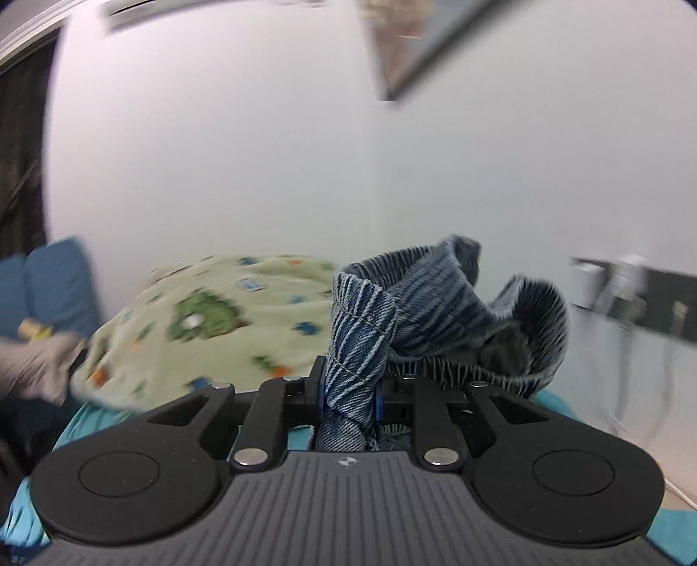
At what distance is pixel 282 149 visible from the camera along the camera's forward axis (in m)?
1.21

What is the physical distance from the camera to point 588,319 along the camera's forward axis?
0.43 m

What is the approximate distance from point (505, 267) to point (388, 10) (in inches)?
34.59

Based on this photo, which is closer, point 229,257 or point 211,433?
point 211,433

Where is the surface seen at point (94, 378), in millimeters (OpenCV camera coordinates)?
(-614, 225, 579)

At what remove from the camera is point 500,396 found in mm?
81

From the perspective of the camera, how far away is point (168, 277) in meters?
0.91

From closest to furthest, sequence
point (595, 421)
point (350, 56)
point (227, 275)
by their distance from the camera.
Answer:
point (595, 421) → point (227, 275) → point (350, 56)

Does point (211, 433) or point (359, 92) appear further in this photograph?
point (359, 92)

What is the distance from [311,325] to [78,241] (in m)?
1.09

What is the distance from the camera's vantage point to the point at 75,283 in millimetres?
977

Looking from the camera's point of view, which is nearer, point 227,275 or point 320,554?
point 320,554

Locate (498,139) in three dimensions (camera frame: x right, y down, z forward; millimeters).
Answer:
(305, -297, 571)

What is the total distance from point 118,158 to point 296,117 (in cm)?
78.8

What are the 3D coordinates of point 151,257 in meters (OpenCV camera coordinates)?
(-0.792, -0.106, 1.128)

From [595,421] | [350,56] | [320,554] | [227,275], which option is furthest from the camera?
[350,56]

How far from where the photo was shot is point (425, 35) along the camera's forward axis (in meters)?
0.64

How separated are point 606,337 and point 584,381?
0.10m

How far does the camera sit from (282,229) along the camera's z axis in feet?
4.10

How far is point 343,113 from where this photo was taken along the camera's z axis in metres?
1.25

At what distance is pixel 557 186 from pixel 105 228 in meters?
1.50

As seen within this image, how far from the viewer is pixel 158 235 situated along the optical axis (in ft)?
3.70

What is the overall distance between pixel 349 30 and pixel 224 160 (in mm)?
836
